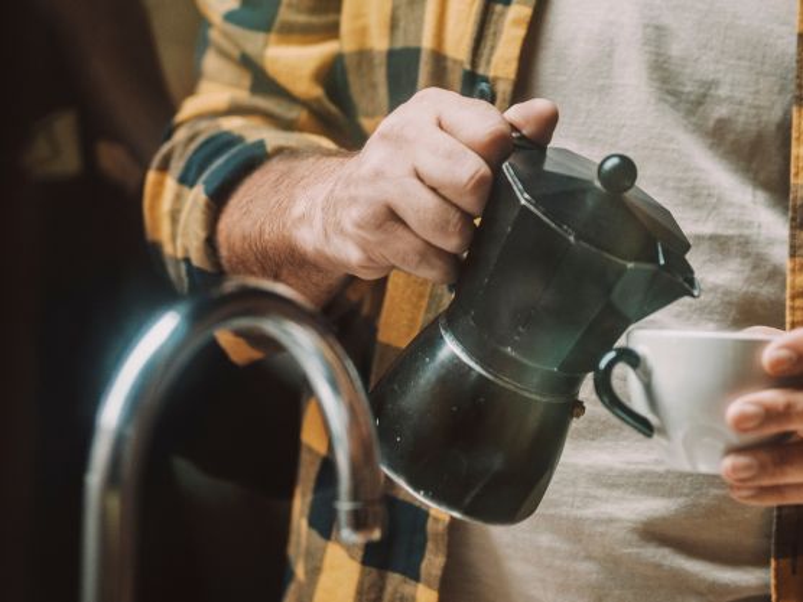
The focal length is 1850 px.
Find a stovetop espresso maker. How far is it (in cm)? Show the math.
Pixel: (526, 331)
Edge pixels: (423, 500), (628, 160)
Span in the image = √((628 - 423)² + (500 - 160)²) = 397 px
Physical span ≈ 20.8 cm
Distance from the camera = focal length · physical span / span in the image = 1850 · 20.8 / 397 = 96.9 cm
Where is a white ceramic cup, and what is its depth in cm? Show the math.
Pixel: (688, 390)
Edge pixels: (592, 386), (800, 381)
Span in the image = √((800 - 592)² + (386 - 381)²) = 208 px
Physical span ≈ 10.6 cm
Distance from the camera = focal length · physical span / span in the image = 1850 · 10.6 / 208 = 94.3 cm
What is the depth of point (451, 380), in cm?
98.5
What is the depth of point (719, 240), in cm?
108.7
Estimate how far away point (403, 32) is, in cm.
110.2
